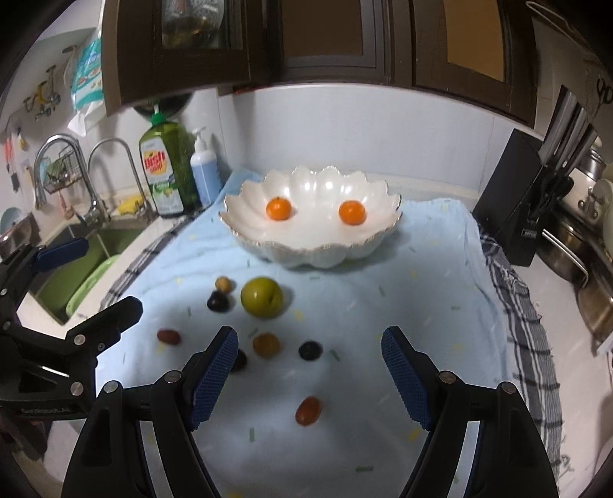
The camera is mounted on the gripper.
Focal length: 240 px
The scene depth at point x=234, y=405 is 0.186 meters.
The scene depth at point x=253, y=415 is 0.179 meters.
Point x=335, y=389 lies at roughly 0.198 meters from the camera.
Point x=448, y=385 is at a depth of 0.066 meters.
Comparing how far point x=415, y=213 and point x=303, y=464 are from the camera, the nearer is point x=303, y=464.
The camera is separated from point x=393, y=241 by 0.368 meters.
A straight line from point x=253, y=415 to point x=335, y=389 would be 0.080 meters long.
